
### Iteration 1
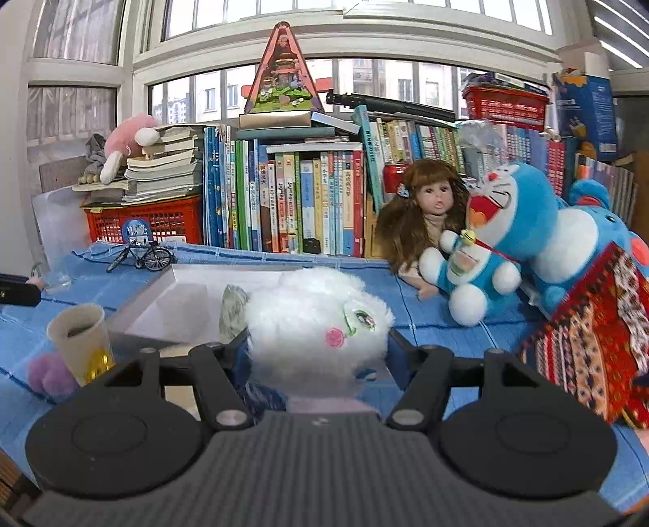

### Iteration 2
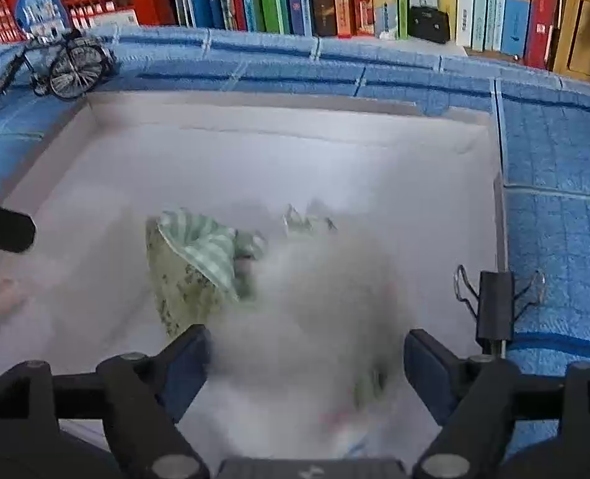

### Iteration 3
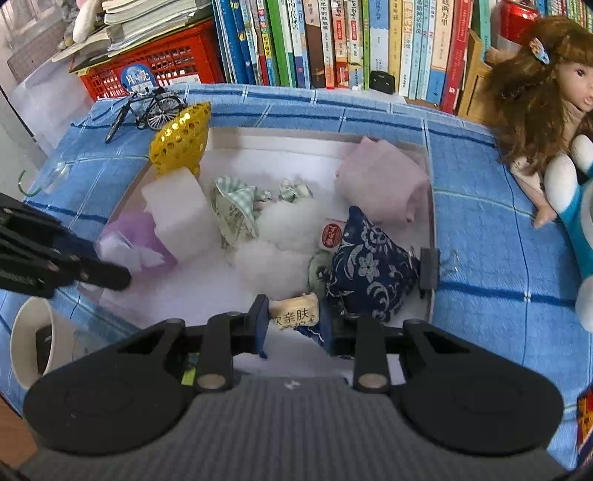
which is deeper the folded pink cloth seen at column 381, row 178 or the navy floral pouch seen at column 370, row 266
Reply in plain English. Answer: The folded pink cloth sits farther back.
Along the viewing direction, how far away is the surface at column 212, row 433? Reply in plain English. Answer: It's roughly 0.039 metres from the lens.
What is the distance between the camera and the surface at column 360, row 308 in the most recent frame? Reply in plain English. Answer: I'd estimate 0.159 metres.
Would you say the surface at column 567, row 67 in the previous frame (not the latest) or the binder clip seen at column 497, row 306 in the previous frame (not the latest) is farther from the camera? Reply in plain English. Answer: the surface at column 567, row 67 in the previous frame (not the latest)
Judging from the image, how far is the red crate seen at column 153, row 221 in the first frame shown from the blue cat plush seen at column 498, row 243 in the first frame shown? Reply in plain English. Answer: That's roughly 0.700 metres.
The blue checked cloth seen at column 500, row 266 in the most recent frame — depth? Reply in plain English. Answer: Roughly 0.200 metres from the viewpoint.
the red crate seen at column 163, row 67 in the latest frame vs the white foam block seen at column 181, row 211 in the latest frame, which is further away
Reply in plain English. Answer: I'd go with the red crate.
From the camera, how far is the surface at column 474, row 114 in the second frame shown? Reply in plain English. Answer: It's about 0.253 metres away.
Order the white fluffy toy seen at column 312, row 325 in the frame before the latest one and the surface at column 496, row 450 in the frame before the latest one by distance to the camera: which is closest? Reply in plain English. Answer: the surface at column 496, row 450 in the frame before the latest one
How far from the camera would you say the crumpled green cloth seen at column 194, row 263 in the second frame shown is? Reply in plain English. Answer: Around 0.167 metres.
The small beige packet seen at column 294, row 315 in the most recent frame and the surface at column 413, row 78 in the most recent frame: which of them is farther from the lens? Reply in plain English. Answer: The surface at column 413, row 78 in the most recent frame is the farther one.
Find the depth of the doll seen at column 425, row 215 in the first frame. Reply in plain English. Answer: Around 0.517 metres.
